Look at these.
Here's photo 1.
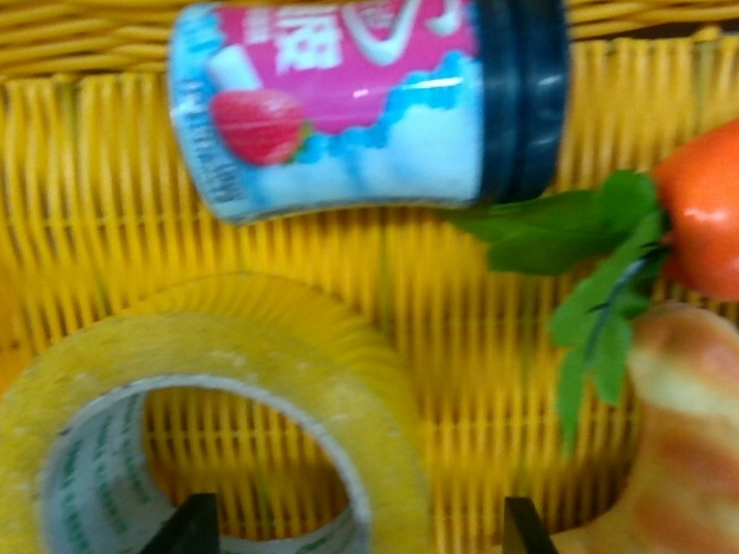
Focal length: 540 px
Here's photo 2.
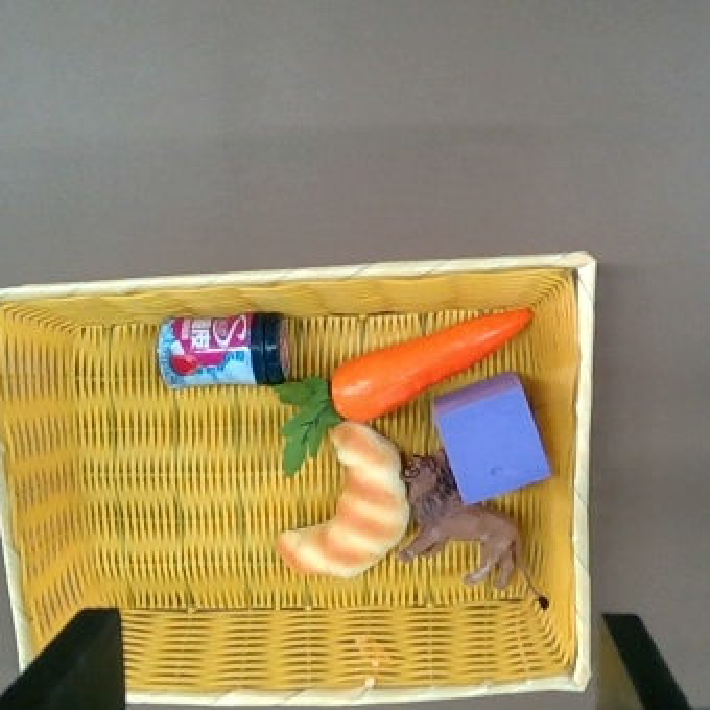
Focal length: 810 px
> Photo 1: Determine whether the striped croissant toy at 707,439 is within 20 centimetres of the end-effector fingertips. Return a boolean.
True
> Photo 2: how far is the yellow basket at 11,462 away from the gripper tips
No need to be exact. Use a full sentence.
The gap from the gripper tips to the yellow basket at 11,462 is around 45 centimetres.
